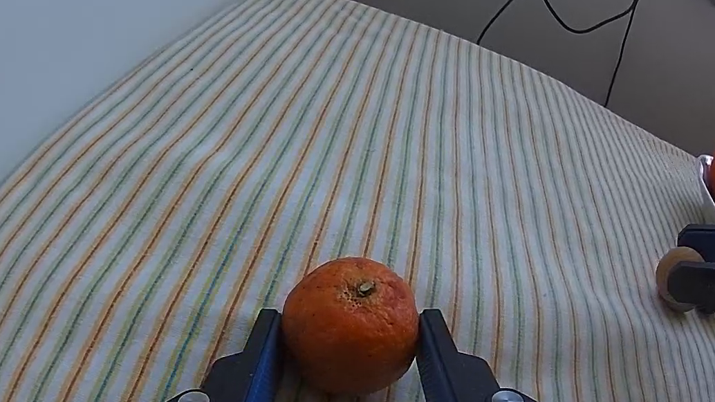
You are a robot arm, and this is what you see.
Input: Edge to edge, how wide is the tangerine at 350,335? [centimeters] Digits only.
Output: 3.6
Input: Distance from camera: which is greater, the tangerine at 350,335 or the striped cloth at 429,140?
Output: striped cloth
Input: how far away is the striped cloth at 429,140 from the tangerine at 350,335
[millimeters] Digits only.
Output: 143
